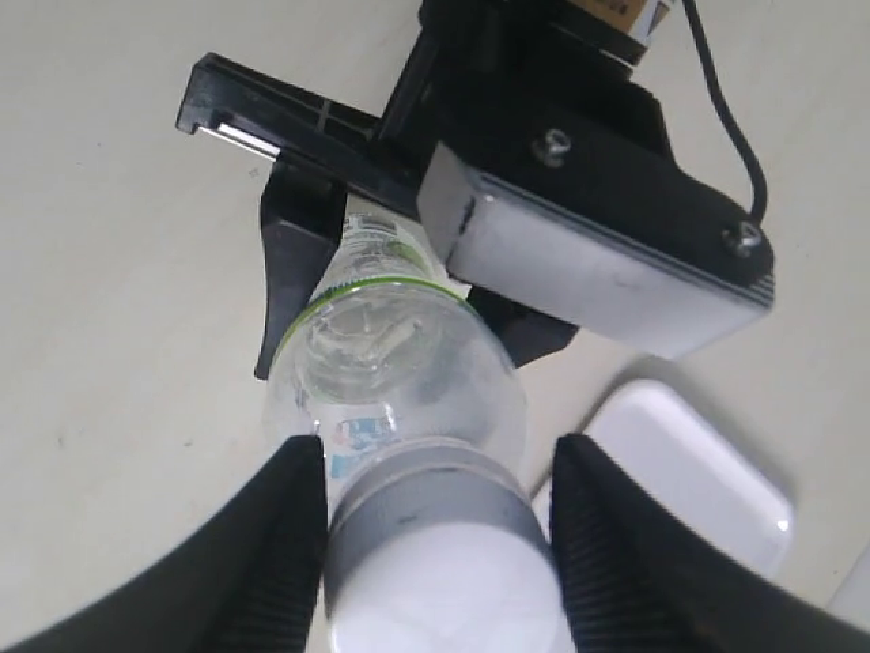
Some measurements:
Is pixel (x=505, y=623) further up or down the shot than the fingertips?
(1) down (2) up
(1)
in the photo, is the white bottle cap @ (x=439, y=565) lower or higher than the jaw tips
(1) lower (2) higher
(1)
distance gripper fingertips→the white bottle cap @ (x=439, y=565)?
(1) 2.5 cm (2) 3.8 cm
(2)
